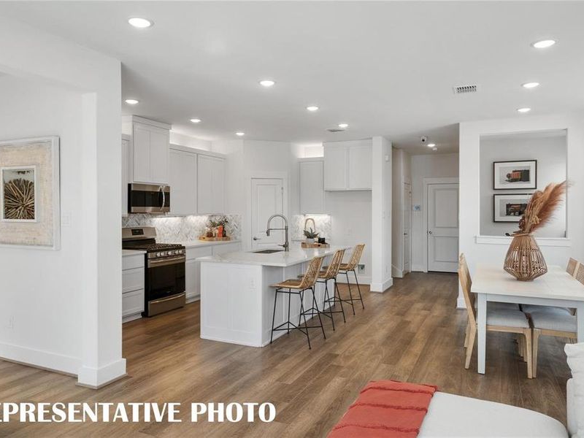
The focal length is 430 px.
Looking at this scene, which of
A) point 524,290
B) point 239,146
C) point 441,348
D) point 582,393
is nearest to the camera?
point 582,393

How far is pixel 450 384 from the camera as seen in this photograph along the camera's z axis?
3.55 m

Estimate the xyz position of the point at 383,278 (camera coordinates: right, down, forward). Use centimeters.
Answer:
(161, 105, 766)

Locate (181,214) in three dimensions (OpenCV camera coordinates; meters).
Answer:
(-1.76, -0.06, 6.86)

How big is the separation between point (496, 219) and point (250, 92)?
539 centimetres

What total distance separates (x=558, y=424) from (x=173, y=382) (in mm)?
2753

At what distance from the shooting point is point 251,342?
4.54 metres

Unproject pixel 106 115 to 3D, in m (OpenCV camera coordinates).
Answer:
(-1.52, -0.84, 3.53)

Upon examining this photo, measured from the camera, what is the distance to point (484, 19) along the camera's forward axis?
290 centimetres

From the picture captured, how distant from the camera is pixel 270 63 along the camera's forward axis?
375 centimetres

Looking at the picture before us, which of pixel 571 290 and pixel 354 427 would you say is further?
pixel 571 290

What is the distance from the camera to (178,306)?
6.25m

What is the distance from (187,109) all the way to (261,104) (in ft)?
3.19

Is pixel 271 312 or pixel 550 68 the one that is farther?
pixel 271 312

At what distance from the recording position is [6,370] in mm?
3804

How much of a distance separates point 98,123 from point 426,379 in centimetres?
341

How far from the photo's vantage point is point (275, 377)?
12.1ft

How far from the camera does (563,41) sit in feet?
10.8

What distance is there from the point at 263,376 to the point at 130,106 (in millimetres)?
3619

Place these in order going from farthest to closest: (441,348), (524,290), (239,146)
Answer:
(239,146) > (441,348) > (524,290)

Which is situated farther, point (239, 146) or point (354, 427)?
point (239, 146)

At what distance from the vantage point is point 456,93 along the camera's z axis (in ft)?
15.3

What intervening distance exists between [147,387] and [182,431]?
83 centimetres
